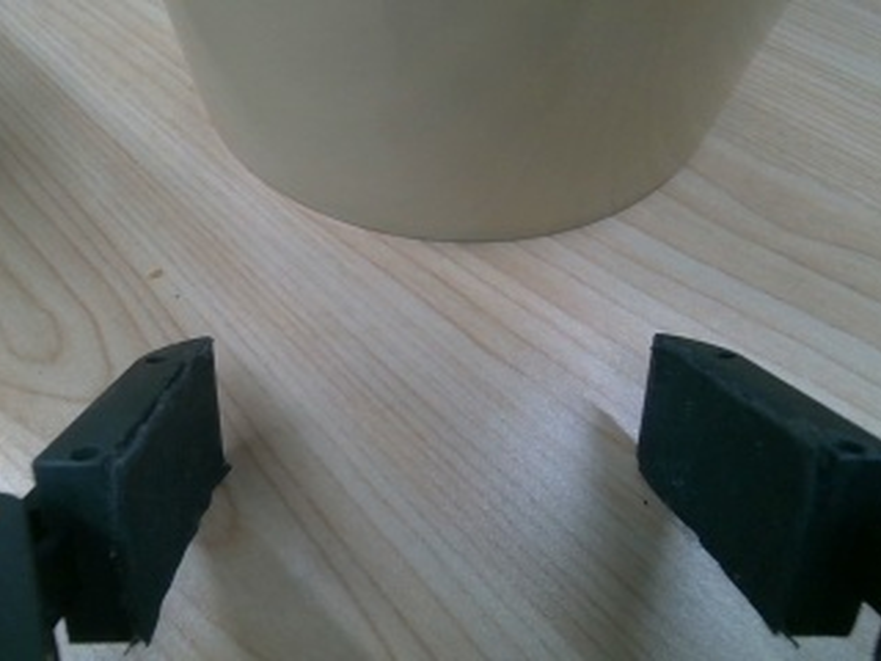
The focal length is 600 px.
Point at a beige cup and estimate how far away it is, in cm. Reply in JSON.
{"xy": [447, 117], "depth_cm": 9.9}
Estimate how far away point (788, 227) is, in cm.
12.9
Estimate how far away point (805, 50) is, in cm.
15.9
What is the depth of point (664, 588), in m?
0.093
